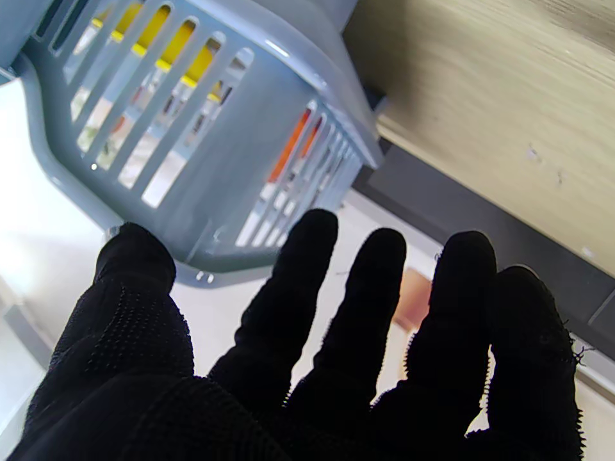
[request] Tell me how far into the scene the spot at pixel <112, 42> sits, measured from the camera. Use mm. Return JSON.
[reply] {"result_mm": 211}
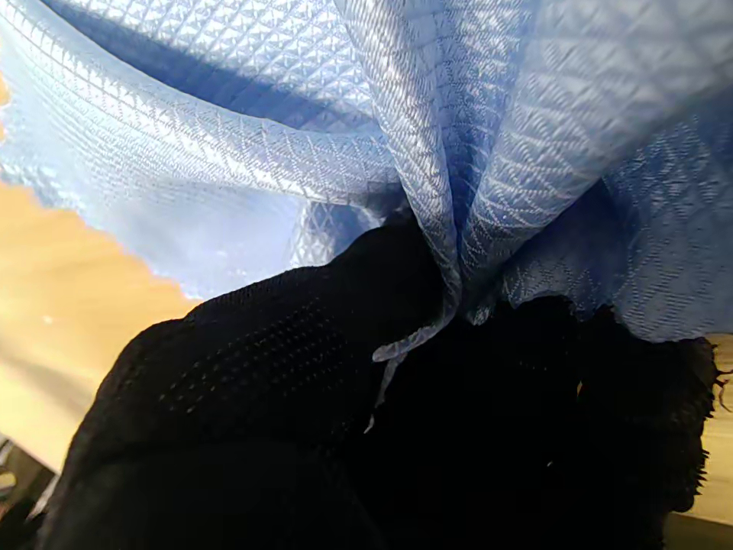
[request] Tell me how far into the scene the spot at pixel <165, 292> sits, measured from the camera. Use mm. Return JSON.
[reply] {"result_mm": 171}
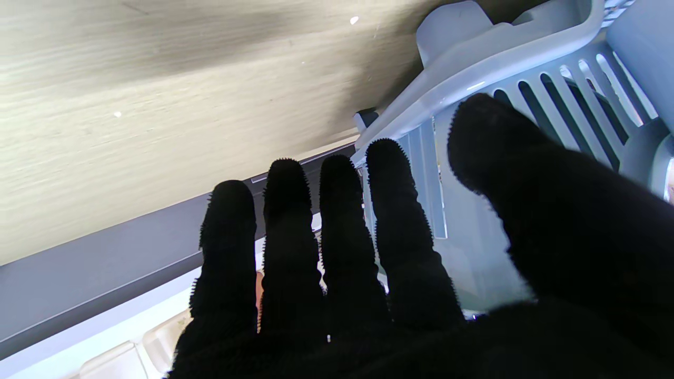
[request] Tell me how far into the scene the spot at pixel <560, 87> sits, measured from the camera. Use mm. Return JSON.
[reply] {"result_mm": 201}
